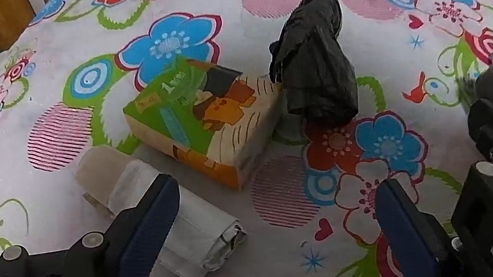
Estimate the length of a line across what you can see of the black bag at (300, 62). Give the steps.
Actual size ≈ 3.7 cm
Endpoints: (269, 69), (343, 53)
Size in the image = sqrt((343 - 269)^2 + (69 - 53)^2) = 76 px
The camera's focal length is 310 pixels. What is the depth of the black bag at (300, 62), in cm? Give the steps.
Depth = focal length * actual size / size in the image = 310 * 3.7 / 76 = 15.1 cm
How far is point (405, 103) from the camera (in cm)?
17.3
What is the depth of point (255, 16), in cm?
24.0
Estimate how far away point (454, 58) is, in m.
0.20
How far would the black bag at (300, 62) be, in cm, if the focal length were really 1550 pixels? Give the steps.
Depth = focal length * actual size / size in the image = 1550 * 3.7 / 76 = 75.5 cm
